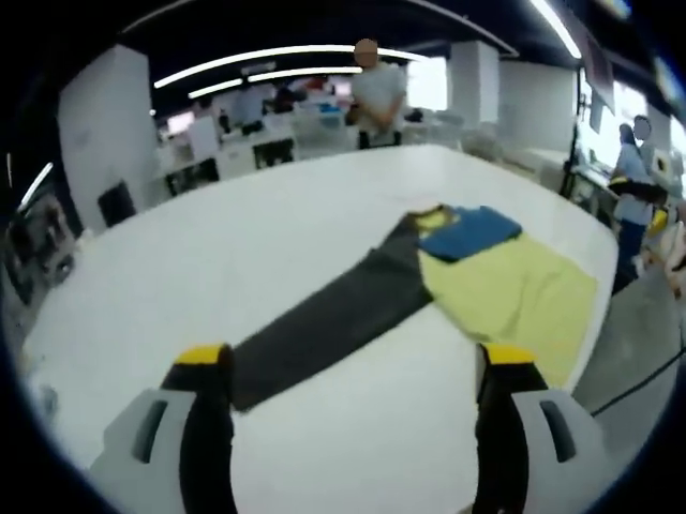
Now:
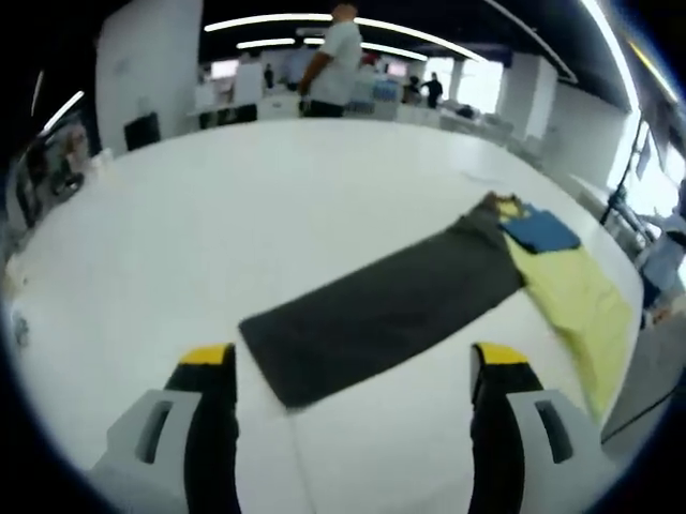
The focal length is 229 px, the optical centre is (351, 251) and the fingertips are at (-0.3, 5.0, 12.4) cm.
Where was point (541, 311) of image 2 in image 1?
[453, 320]
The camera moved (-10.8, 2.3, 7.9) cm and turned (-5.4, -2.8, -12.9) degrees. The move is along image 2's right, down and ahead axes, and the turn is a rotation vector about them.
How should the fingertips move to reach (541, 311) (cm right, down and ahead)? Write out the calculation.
Same point in image 1: (453, 320)
Lens distortion: too large to triangulate
Estimated depth: about 20.5 cm
Right of the camera: about 23.9 cm
Down from the camera: about 7.5 cm
Offset = (right, down, depth) - fingertips = (23.9, 7.5, 20.5) - (-0.3, 5.0, 12.4) = (24.2, 2.5, 8.1) cm
Between the fingers? no
